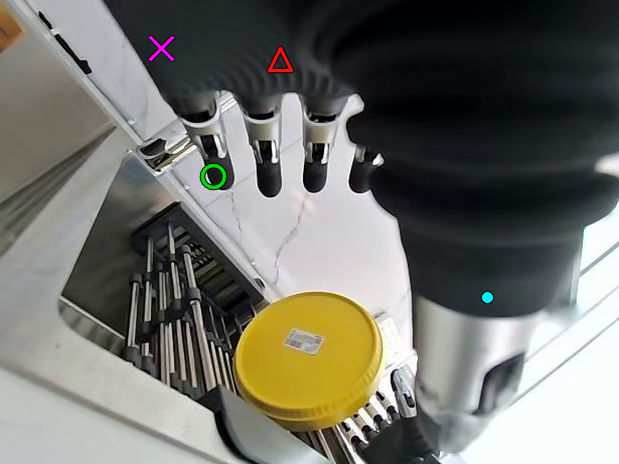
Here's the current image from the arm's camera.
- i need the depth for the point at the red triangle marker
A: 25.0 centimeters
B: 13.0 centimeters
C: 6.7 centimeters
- C
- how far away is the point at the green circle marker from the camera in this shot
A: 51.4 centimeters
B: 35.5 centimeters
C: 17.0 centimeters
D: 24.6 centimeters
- C
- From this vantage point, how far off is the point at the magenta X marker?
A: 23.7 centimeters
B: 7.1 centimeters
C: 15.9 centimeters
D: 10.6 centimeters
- B
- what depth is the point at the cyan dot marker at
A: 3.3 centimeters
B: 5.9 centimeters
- B
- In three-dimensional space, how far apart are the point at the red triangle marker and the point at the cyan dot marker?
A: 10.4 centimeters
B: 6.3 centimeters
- B
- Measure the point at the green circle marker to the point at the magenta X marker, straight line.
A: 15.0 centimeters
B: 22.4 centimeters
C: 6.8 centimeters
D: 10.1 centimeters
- D
